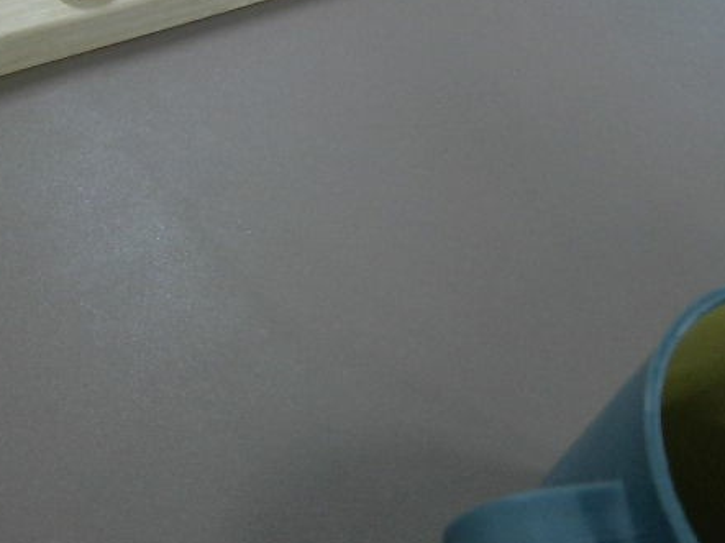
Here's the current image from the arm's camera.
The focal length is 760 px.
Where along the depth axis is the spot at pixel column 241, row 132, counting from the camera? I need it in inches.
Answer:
10.8 inches
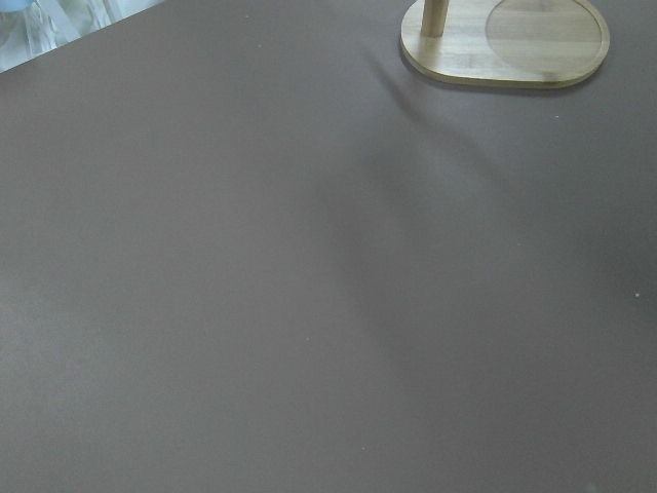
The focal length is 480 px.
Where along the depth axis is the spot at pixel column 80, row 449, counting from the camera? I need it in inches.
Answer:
15.3 inches
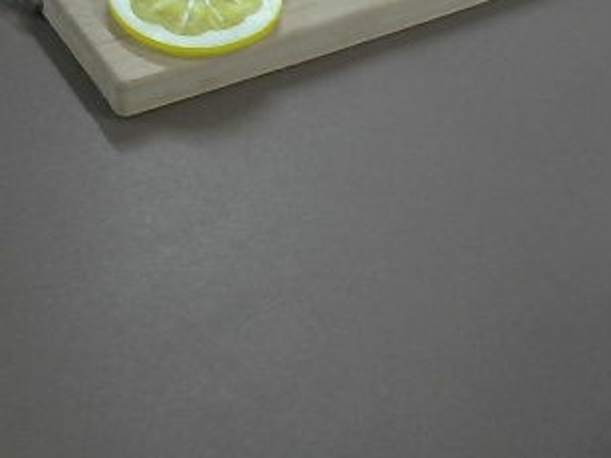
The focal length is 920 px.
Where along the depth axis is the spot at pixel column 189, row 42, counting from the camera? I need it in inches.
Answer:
12.1 inches
